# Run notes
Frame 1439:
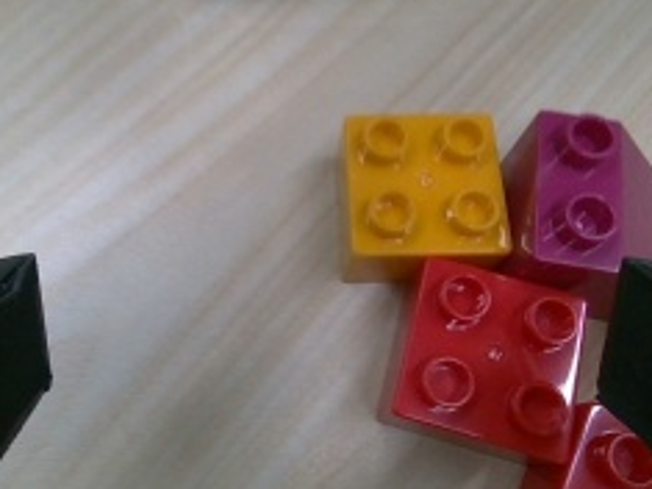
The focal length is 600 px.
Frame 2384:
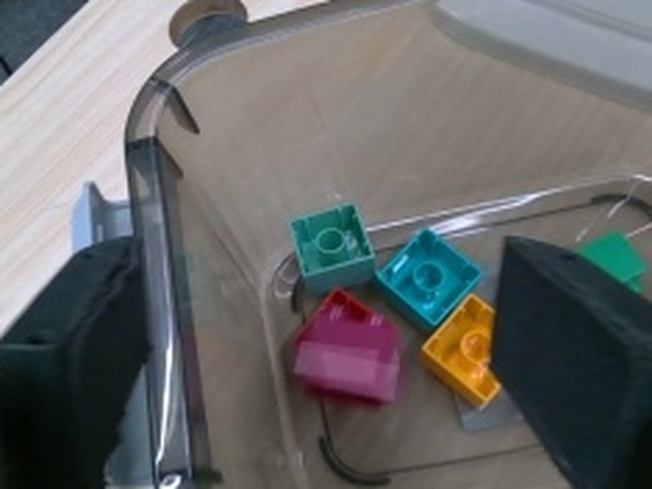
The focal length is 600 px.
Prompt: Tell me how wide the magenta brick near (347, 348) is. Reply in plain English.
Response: To fit around the magenta brick near (347, 348), the fingers should spread 2 inches.

